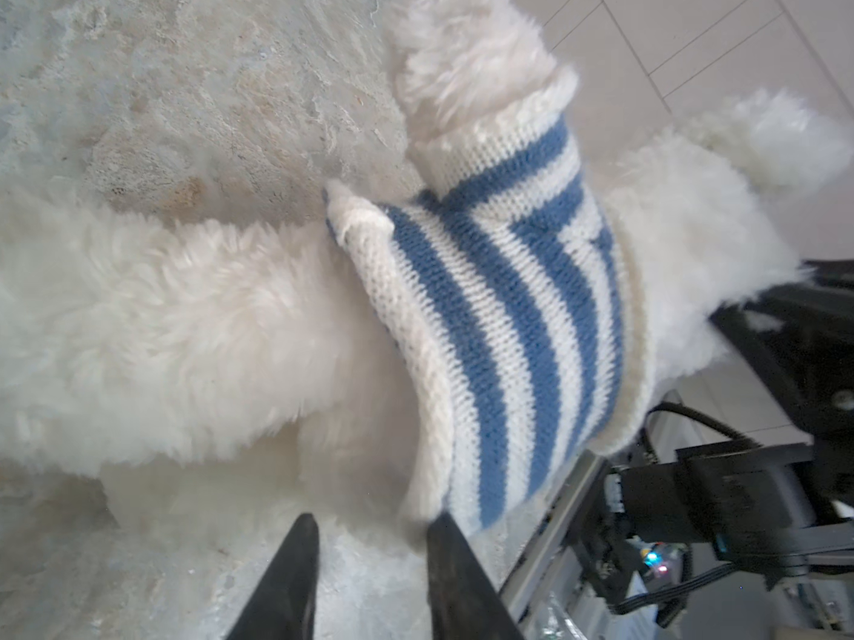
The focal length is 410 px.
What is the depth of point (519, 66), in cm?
9.9
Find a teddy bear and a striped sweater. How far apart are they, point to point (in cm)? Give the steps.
Teddy bear: at (458, 333), depth: about 9.2 cm
Striped sweater: at (490, 263), depth: about 10.1 cm
Offset in the image plane: about 1.8 cm
Depth offset = 10.1 - 9.2 = 0.9 cm
Straight-line distance = sqrt(offset in the image plane^2 + depth offset^2) = sqrt(1.8^2 + 0.9^2) = 2.0 cm
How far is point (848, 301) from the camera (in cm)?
13.8
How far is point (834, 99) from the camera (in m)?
0.465
